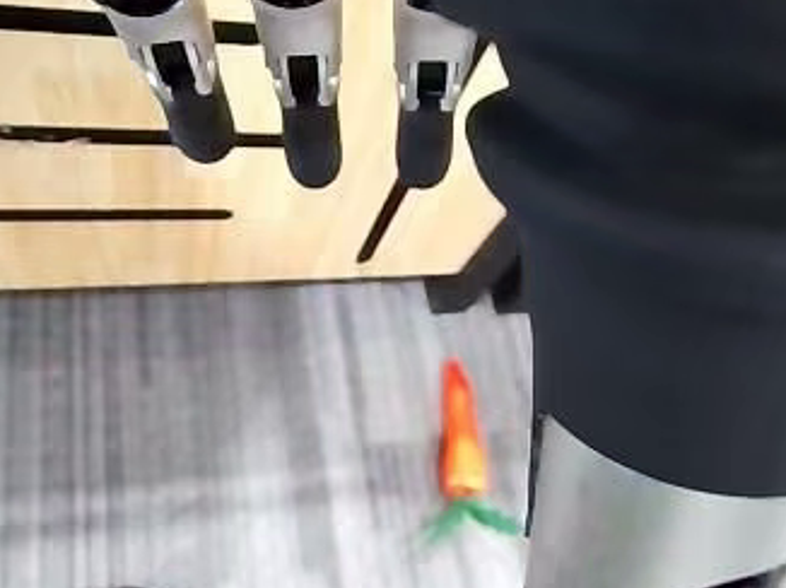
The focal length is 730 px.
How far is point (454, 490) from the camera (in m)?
0.688
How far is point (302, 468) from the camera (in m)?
0.681
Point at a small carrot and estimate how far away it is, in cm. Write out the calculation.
Location: (461, 463)
Edges: (463, 369), (473, 520)
Size in pixels = sqrt((473 - 463)^2 + (520 - 369)^2) = 151 px
Real size ≈ 15.5 cm
Distance from the camera = focal length * real size / size in pixels = 730 * 15.5 / 151 = 74.9 cm
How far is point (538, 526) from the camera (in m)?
0.106
